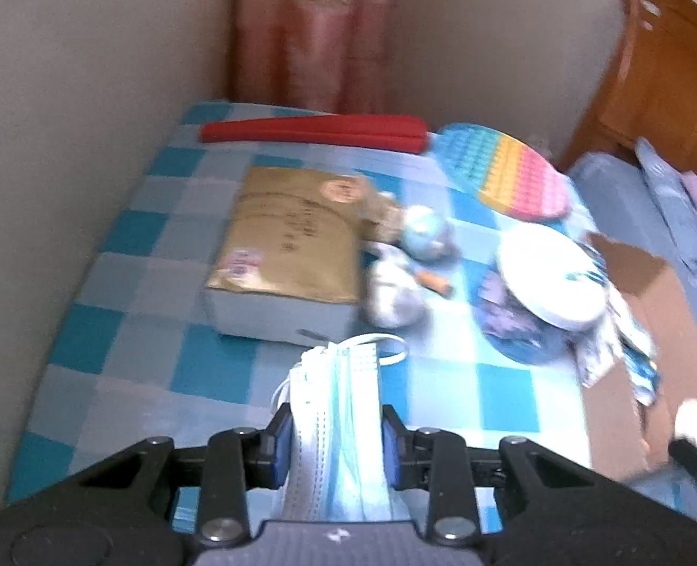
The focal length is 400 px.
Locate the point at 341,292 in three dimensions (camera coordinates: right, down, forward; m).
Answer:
(-0.004, 0.006, 0.245)

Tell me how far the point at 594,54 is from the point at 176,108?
1194mm

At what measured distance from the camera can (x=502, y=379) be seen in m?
0.295

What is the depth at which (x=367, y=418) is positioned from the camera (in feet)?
0.433

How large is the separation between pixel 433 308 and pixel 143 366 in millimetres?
234

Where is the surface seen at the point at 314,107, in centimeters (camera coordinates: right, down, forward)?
(-5.1, -27.3, 57.1)

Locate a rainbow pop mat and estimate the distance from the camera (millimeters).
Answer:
[507,174], 480 millimeters

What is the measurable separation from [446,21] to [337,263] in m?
1.039

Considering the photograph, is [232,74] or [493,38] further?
[493,38]

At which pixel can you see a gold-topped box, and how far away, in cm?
[289, 248], 25.8 cm

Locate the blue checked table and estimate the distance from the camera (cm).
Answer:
(130, 333), 26.5 cm

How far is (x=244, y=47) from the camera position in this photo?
55.2 centimetres

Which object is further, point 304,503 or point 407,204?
point 407,204

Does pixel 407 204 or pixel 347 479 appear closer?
pixel 347 479

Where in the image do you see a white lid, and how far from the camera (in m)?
(544, 281), 0.273 m

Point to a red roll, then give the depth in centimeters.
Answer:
(315, 129), 45.3 centimeters

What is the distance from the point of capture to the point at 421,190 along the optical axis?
0.433 m

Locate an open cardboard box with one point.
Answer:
(681, 339)

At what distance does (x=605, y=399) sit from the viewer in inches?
10.23

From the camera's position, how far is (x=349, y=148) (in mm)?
463

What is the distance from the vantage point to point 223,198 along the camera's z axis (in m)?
0.371

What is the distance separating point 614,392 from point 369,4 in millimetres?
614

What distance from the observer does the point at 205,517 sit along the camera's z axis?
0.059 metres
